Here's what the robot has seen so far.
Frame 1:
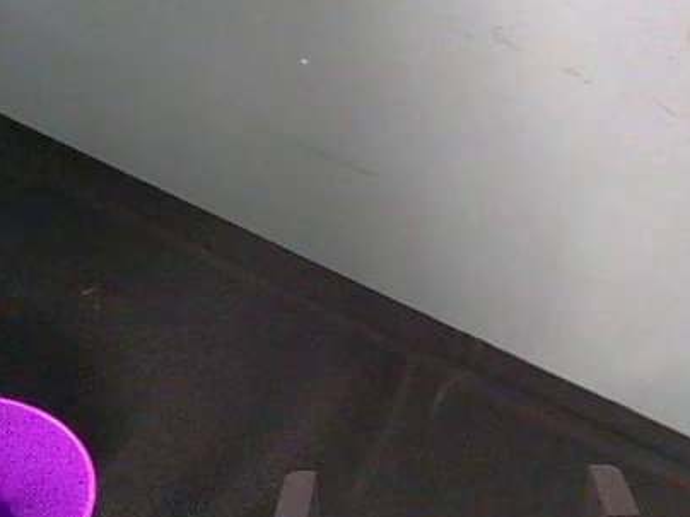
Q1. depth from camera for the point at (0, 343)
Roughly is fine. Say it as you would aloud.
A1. three hundred twenty-two millimetres

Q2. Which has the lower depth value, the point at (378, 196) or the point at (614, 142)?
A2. the point at (614, 142)

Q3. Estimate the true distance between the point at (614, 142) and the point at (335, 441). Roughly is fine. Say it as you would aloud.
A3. four hundred forty-nine millimetres

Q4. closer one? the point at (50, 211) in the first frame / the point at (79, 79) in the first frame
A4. the point at (50, 211) in the first frame

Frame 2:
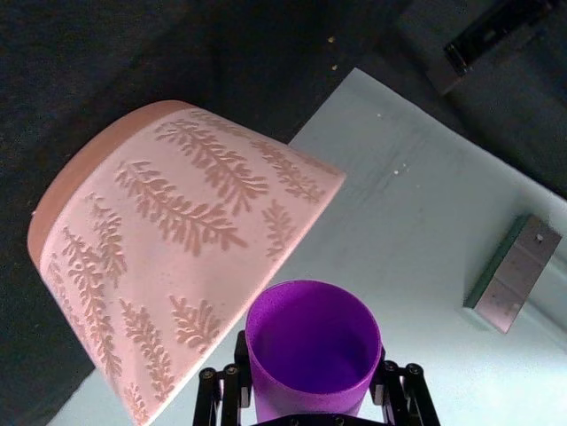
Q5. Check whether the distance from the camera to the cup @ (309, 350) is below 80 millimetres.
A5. no

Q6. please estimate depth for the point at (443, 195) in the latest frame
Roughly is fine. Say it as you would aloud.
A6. seven hundred ninety-nine millimetres

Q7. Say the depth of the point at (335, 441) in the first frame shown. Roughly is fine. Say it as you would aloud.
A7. three hundred eighteen millimetres

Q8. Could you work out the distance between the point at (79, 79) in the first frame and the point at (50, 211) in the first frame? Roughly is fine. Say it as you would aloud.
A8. four hundred ninety-five millimetres

